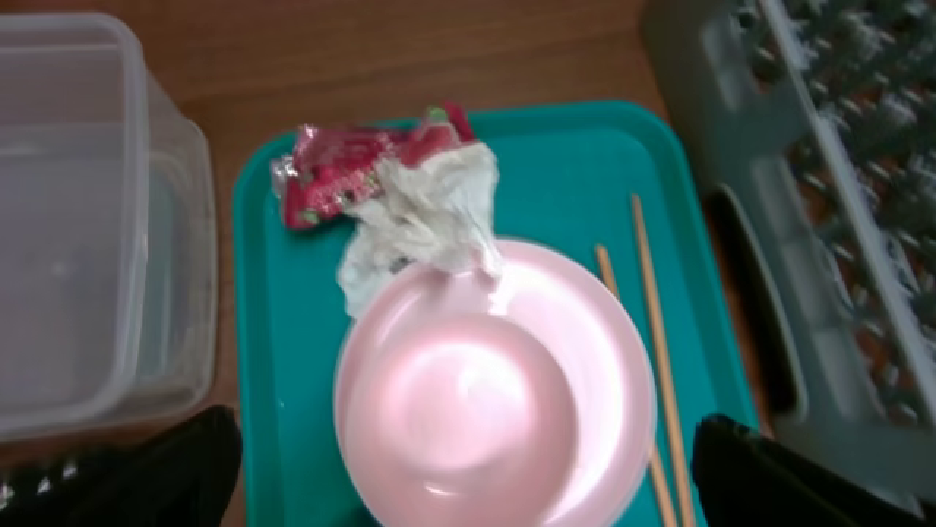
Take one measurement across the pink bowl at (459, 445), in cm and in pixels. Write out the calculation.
Actual span ≈ 12.6 cm
Edge pixels: (347, 420), (575, 420)
Span in pixels = 575 - 347 = 228 px
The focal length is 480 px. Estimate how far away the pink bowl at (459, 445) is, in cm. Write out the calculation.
Depth = focal length × actual span / span in pixels = 480 × 12.6 / 228 = 26.5 cm
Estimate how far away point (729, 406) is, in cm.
30.1
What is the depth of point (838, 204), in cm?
24.3
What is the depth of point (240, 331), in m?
0.281
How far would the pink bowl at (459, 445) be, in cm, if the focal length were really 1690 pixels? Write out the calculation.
Depth = focal length × actual span / span in pixels = 1690 × 12.6 / 228 = 93.4 cm
